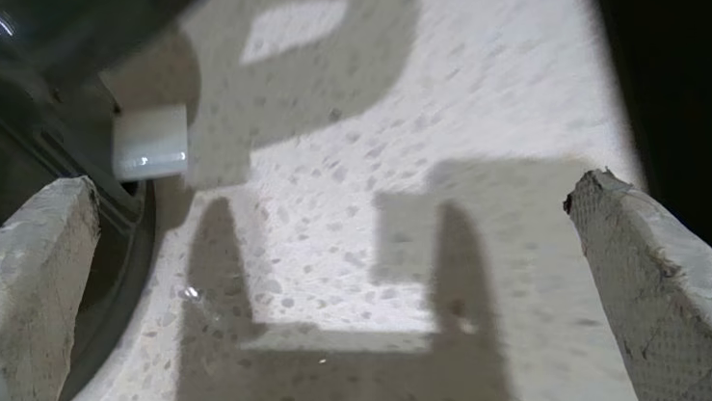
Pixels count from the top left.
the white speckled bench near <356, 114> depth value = 0.201 m
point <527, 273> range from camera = 0.181 m
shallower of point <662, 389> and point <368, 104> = point <662, 389>
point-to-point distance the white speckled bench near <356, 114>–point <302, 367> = 0.081 m
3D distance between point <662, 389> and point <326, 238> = 0.106 m
